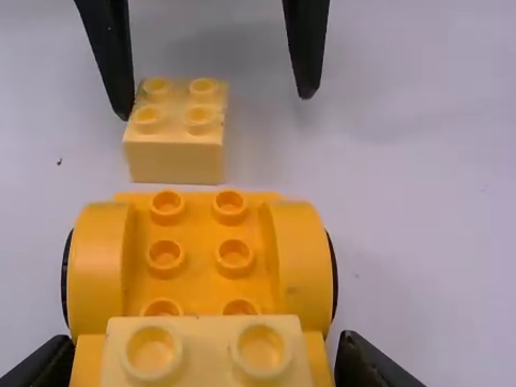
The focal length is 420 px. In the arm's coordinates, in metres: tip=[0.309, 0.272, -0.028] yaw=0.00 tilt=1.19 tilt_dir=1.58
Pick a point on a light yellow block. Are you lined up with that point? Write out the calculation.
Light yellow block: at (194, 385)
Spot straight below the gripper: (204, 357)
Offset right in the picture ≈ 0.000 m
Offset up in the picture ≈ -0.016 m
Picture right, in the arm's axes = (cos(yaw), sin(yaw)) = (cos(0.00), sin(0.00)) = (1.000, 0.000)
Picture up, in the arm's axes = (-sin(yaw), cos(yaw)) = (0.000, 1.000)
Move = offset right · picture right + offset up · picture up = 0.000 · (1.000, 0.000) + (-0.016) · (0.000, 1.000) = (0.000, -0.016) m
New position = tip + move = (0.309, 0.272) + (0.000, -0.016) = (0.309, 0.256) m
Distance to move = √(0.000² + (-0.016)²) = 0.016 m
Lined up (within 0.02 m)? 0.016 < 0.02, so yes
